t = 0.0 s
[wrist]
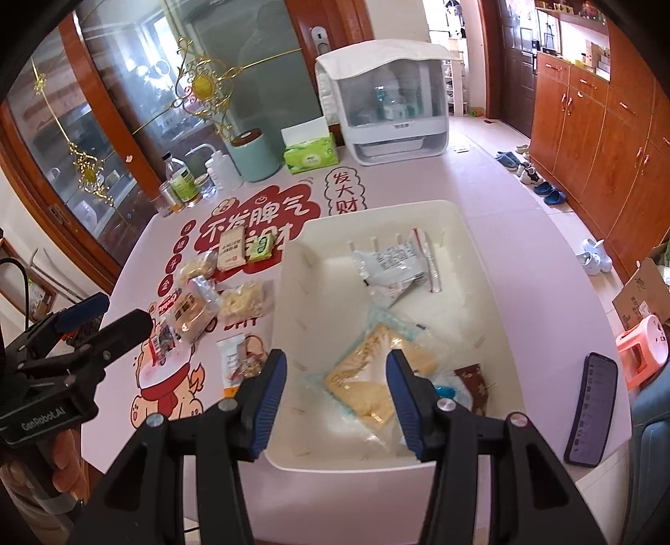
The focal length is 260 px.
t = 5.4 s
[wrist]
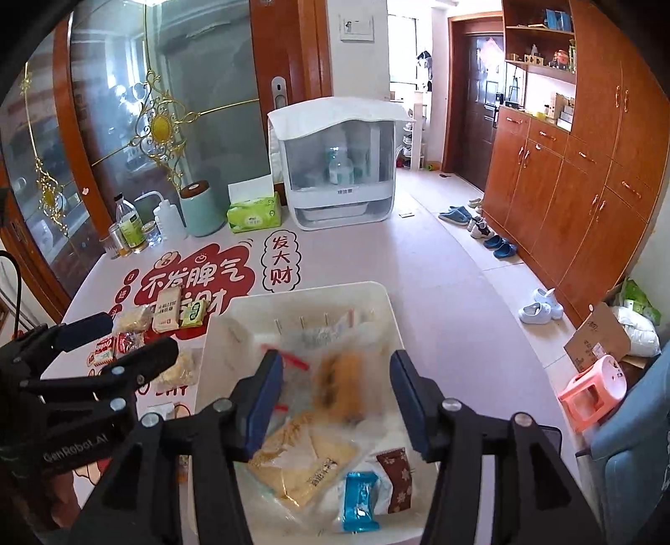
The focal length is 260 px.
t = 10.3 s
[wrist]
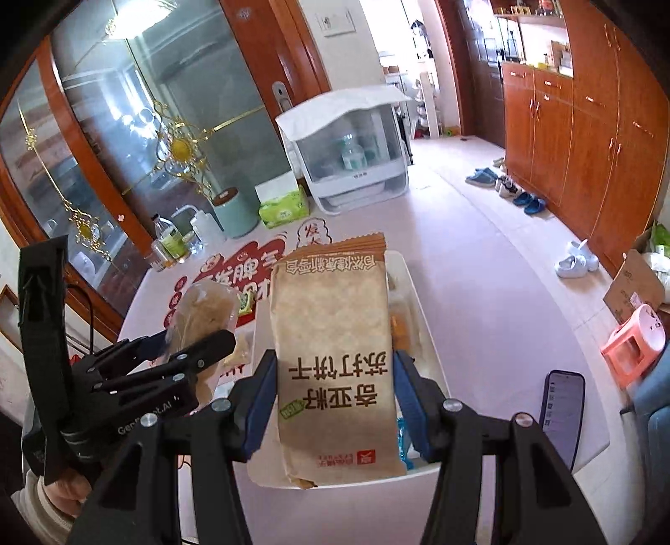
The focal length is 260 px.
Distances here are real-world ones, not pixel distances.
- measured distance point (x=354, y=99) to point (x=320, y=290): 51.9 cm
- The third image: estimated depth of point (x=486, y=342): 33.4 cm
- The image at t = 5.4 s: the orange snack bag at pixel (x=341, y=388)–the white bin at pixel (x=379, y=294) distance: 13.6 cm
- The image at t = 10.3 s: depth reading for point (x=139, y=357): 15.4 cm
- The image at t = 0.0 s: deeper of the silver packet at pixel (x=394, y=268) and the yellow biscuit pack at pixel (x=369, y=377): the silver packet
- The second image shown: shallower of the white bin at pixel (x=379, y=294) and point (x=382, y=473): point (x=382, y=473)
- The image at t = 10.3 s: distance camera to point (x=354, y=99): 44.1 cm
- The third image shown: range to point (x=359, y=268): 12.1 cm
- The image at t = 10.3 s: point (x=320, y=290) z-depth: 12.0 cm
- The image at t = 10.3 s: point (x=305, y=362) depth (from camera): 11.3 cm
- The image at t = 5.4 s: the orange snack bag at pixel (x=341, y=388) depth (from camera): 28.3 cm
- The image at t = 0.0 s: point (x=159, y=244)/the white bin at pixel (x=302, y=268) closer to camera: the white bin at pixel (x=302, y=268)
